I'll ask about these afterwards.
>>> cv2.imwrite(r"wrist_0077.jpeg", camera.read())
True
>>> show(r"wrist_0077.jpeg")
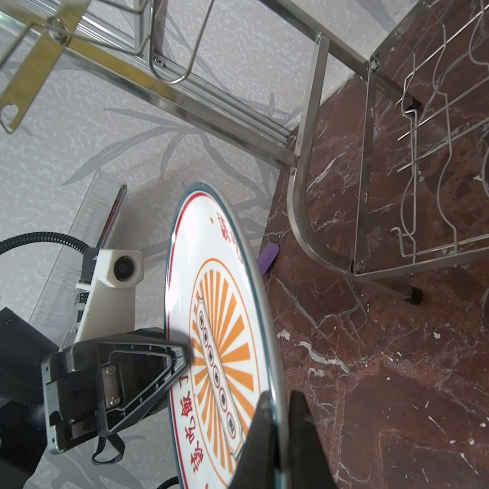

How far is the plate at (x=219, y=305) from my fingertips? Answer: About 6.8 centimeters
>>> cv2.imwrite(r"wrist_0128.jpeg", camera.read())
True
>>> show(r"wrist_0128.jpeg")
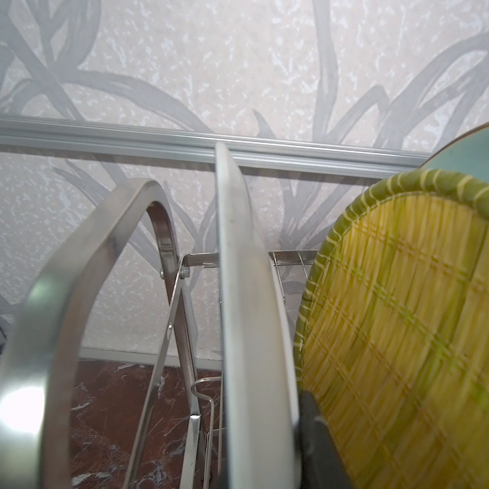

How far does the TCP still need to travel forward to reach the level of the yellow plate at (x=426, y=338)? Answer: About 2.7 centimeters
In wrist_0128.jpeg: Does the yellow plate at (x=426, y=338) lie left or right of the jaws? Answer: Right
